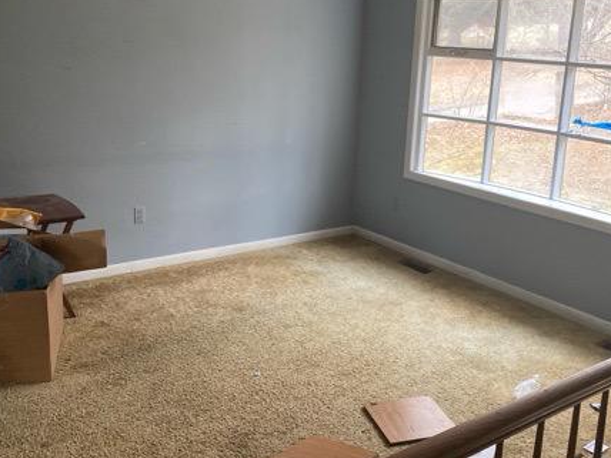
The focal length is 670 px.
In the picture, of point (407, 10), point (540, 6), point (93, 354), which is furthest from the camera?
point (407, 10)

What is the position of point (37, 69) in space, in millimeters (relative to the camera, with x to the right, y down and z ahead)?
(-1550, -929, 3923)

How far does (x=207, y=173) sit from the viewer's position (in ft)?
15.5

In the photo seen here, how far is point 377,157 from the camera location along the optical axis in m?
5.33

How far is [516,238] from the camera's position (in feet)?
14.2

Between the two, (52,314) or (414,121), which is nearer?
(52,314)

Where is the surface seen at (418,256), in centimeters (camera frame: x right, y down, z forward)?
(86, 20, 506)

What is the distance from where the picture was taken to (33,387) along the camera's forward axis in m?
3.11

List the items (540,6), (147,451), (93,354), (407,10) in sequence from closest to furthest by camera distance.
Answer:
1. (147,451)
2. (93,354)
3. (540,6)
4. (407,10)

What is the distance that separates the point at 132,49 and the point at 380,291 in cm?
220

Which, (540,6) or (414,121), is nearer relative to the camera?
(540,6)

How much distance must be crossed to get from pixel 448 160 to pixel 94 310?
8.62 ft

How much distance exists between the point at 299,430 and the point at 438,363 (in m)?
0.96

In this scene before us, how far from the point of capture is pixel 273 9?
4715 millimetres

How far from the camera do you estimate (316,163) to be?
5290mm

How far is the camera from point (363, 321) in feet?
12.9

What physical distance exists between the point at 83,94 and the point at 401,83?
89.3 inches

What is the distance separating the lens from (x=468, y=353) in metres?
3.60

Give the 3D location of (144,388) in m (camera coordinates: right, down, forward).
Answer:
(-0.73, 0.72, 3.13)

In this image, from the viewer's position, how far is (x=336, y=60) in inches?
203

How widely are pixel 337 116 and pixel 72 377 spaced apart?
295cm

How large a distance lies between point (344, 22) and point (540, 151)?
72.5 inches

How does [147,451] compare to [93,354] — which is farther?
[93,354]
